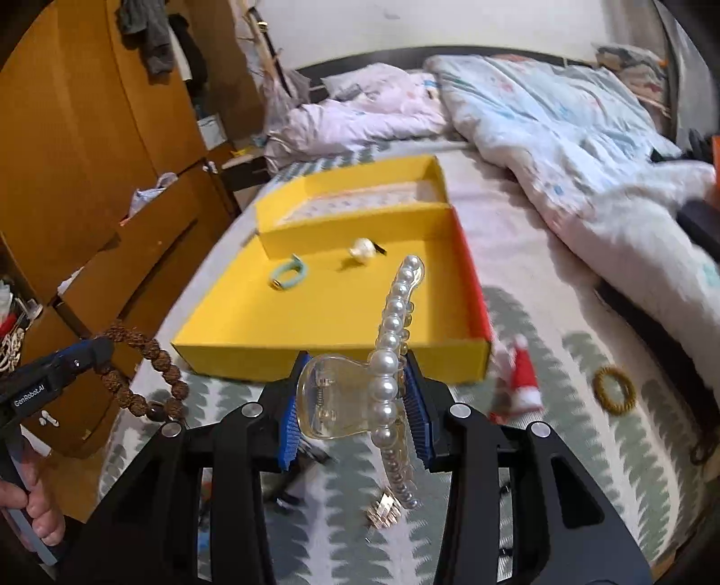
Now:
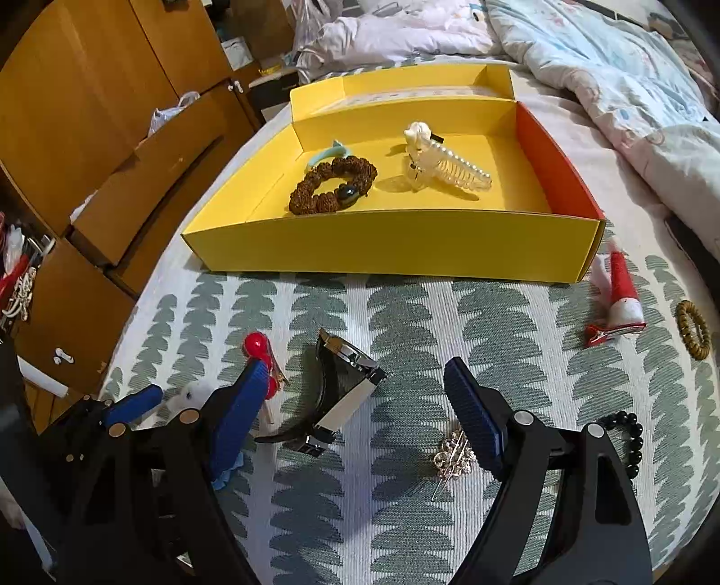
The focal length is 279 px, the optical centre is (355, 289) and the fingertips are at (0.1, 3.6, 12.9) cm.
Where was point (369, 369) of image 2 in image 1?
[319, 456]
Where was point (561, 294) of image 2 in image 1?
[467, 390]
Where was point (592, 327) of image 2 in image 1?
[494, 415]
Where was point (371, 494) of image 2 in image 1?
[327, 539]
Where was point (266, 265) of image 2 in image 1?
[242, 374]
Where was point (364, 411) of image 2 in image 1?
[318, 483]
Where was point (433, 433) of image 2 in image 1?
[368, 496]
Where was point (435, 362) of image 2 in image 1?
[368, 449]
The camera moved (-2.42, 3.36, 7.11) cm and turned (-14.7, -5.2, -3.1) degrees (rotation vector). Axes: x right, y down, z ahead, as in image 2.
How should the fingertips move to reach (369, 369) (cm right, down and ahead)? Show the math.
Match in image 1: (319, 456)
Lens distortion: too large to triangulate
Depth ≈ 15.0 cm
Right of the camera = (x - centre x) · depth / focal length = (369 - 355) · 15.0 / 279 = 0.8 cm
Down from the camera = (y - centre y) · depth / focal length = (369 - 289) · 15.0 / 279 = 4.3 cm
From the fingertips = (right, down, depth) - fingertips = (0.8, 4.3, 15.0) - (0.1, 3.6, 12.9) = (0.7, 0.7, 2.1) cm
Between the fingers? no
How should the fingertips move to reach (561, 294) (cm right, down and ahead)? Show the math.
Match in image 1: (467, 390)
Lens distortion: too large to triangulate
Depth ≈ 14.8 cm
Right of the camera ≈ 13.7 cm
Down from the camera ≈ 0.3 cm
From the fingertips = (right, down, depth) - fingertips = (13.7, 0.3, 14.8) - (0.1, 3.6, 12.9) = (13.6, -3.3, 1.9) cm
Between the fingers? no
